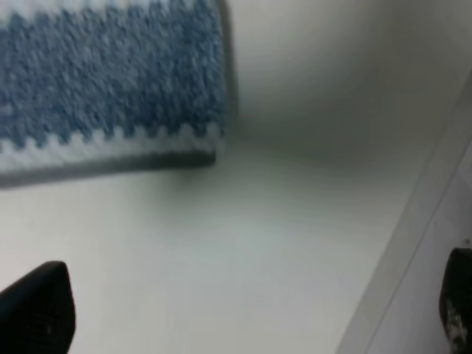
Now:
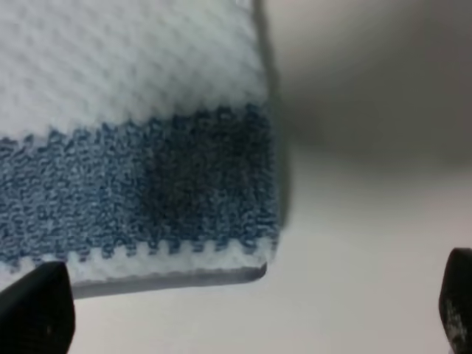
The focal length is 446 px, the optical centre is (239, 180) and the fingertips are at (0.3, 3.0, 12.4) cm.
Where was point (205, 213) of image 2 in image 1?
[158, 101]
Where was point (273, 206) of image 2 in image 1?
[220, 94]
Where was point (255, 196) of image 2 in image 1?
[204, 82]
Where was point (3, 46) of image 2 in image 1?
out of view
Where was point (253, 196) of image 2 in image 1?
[202, 82]
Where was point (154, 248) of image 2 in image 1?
[109, 134]
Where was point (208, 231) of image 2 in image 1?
[161, 118]
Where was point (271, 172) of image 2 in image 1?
[218, 63]
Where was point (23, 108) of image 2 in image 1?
out of view
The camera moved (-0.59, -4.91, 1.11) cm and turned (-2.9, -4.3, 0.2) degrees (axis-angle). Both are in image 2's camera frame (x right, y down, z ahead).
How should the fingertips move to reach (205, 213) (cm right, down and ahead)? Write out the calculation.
Match in image 1: (158, 101)
Lens distortion: small
Corrected for the turn = (158, 101) rotated by (2.9, 4.3, -0.2) degrees = (191, 79)
Shift in y = 79 - 213 = -134 px
Pixels from centre = 79 - 180 = -101 px
Depth = (focal length × move down - pixels from centre × move ahead) / shift = (446 × (-4.91) - (-101) × 1.11) / (-134) = (-2189.86 - (-112.11)) / (-134) = -2077.75 / (-134) = 15.5 cm
Right of the camera = (x - centre x) × depth / focal length = (205 - 239) × 15.5 / 446 = -1.2 cm
Down from the camera = (y - centre y) × depth / focal length = (213 - 180) × 15.5 / 446 = 1.1 cm
Offset = (right, down, depth) - fingertips = (-1.2, 1.1, 15.5) - (0.3, 3.0, 12.4) = (-1.5, -1.9, 3.1) cm
Between the fingers? no
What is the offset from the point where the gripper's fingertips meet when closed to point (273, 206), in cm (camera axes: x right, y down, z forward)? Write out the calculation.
Match in image 1: (220, 94)
Lens distortion: small
Corrected for the turn = (220, 94) rotated by (2.9, 4.3, -0.2) degrees = (253, 70)
Shift in y = 70 - 206 = -136 px
Pixels from centre = 70 - 180 = -110 px
Depth = (focal length × move down - pixels from centre × move ahead) / shift = (446 × (-4.91) - (-110) × 1.11) / (-136) = (-2189.86 - (-122.1)) / (-136) = -2067.76 / (-136) = 15.2 cm
Right of the camera = (x - centre x) × depth / focal length = (273 - 239) × 15.2 / 446 = 1.2 cm
Down from the camera = (y - centre y) × depth / focal length = (206 - 180) × 15.2 / 446 = 0.9 cm
Offset = (right, down, depth) - fingertips = (1.2, 0.9, 15.2) - (0.3, 3.0, 12.4) = (0.9, -2.1, 2.8) cm
Between the fingers? no
